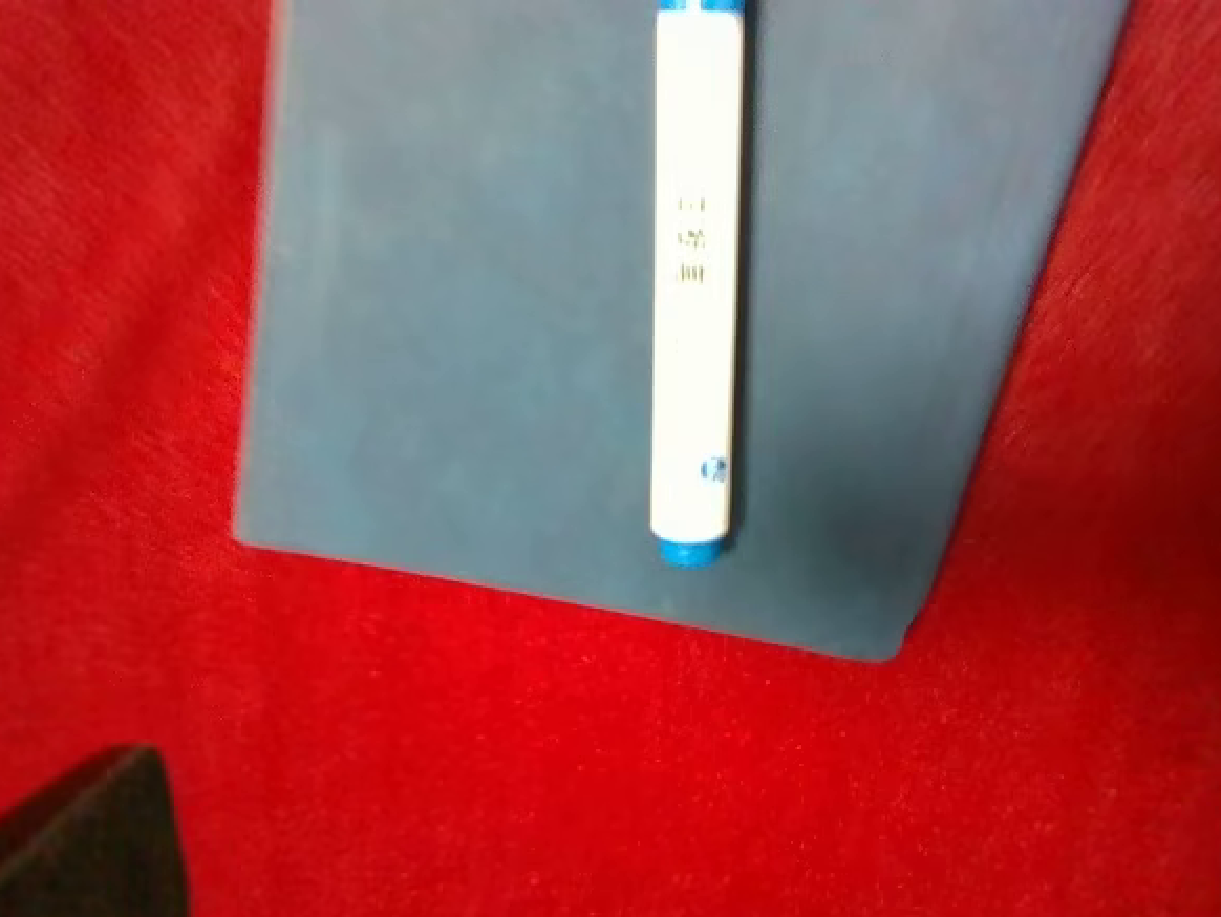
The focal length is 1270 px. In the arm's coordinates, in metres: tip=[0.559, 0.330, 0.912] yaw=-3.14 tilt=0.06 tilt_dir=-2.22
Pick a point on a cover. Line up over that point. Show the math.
Cover: at (435, 313)
Going straight down, the gripper lands at: (641, 403)
Offset right in the picture ~ -0.042 m
Offset up in the picture ~ 0.019 m
Picture right, in the arm's axes = (cos(yaw), sin(yaw)) = (cos(-3.14), sin(-3.14)) = (-1.000, -0.002)
Picture up, in the arm's axes = (-sin(yaw), cos(yaw)) = (0.002, -1.000)
Move = offset right * picture right + offset up * picture up = -0.042 * (-1.000, -0.002) + 0.019 * (0.002, -1.000) = (0.042, -0.019) m
Goal = tip + move = (0.559, 0.330) + (0.042, -0.019) = (0.601, 0.311) m
Distance to move = sqrt(0.042**2 + (-0.019)**2) = 0.046 m
Lined up before moving (within 0.02 m)? 0.046 >= 0.02, so no
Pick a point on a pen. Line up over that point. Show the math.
Pen: at (699, 292)
Going straight down, the gripper lands at: (641, 403)
Offset right in the picture ~ 0.011 m
Offset up in the picture ~ 0.026 m
Picture right, in the arm's axes = (cos(yaw), sin(yaw)) = (cos(-3.14), sin(-3.14)) = (-1.000, -0.002)
Picture up, in the arm's axes = (-sin(yaw), cos(yaw)) = (0.002, -1.000)
Move = offset right * picture right + offset up * picture up = 0.011 * (-1.000, -0.002) + 0.026 * (0.002, -1.000) = (-0.011, -0.026) m
Goal = tip + move = (0.559, 0.330) + (-0.011, -0.026) = (0.548, 0.304) m
Distance to move = sqrt((-0.011)**2 + (-0.026)**2) = 0.028 m
Lined up before moving (within 0.02 m)? 0.028 >= 0.02, so no
